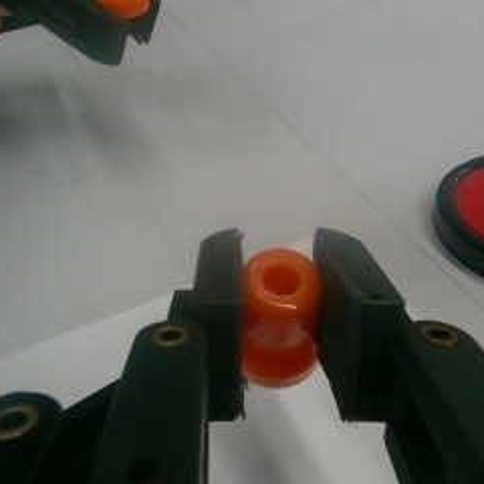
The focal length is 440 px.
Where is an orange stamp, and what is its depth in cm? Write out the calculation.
Pixel: (279, 313)
Edges: (280, 386), (284, 249)
Size in pixels = sqrt((284 - 280)^2 + (386 - 249)^2) = 137 px
True size: about 2.9 cm
Depth = focal length * true size / size in pixels = 440 * 2.9 / 137 = 9.3 cm
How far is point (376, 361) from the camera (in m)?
0.075
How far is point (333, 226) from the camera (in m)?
0.197
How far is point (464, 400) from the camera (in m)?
0.055
